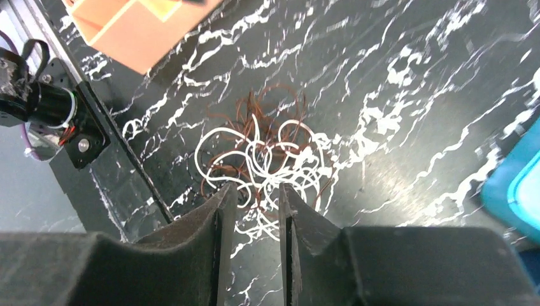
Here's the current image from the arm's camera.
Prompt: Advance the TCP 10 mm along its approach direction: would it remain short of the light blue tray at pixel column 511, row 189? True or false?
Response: True.

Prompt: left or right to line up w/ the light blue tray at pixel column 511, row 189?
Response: right

